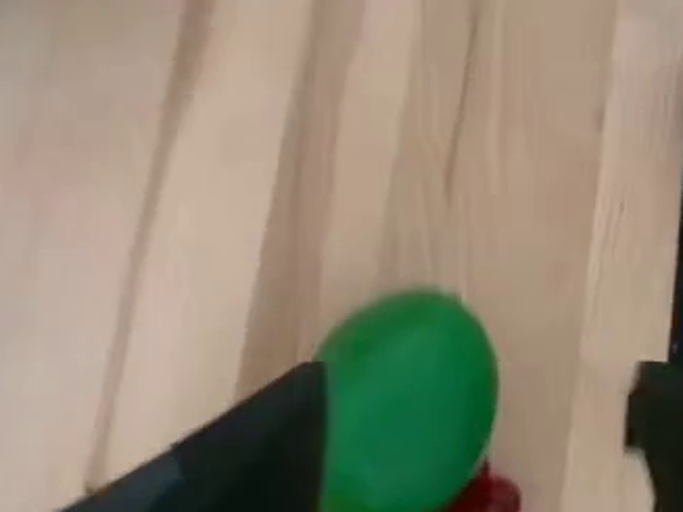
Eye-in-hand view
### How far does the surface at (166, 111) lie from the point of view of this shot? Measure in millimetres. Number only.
275

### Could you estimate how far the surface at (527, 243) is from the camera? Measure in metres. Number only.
0.288

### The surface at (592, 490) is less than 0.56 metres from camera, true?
Yes.

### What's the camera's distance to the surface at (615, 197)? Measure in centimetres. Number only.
29.8

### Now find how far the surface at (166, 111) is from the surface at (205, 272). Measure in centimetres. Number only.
6.5

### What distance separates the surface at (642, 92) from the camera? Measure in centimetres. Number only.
30.8

